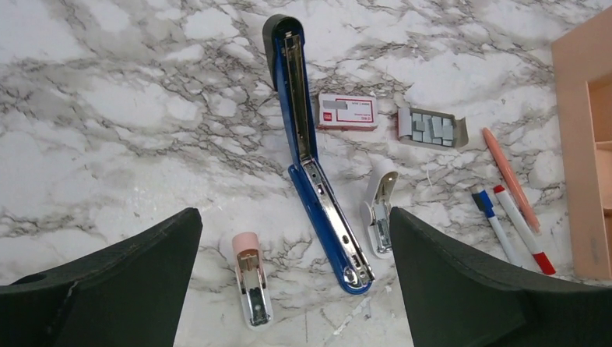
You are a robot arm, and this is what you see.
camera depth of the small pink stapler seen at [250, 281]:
31.9 cm.
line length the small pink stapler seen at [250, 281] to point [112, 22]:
30.5 cm.
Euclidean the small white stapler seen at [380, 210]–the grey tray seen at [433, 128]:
12.7 cm.
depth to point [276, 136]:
36.8 cm.
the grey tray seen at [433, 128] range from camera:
40.0 cm.
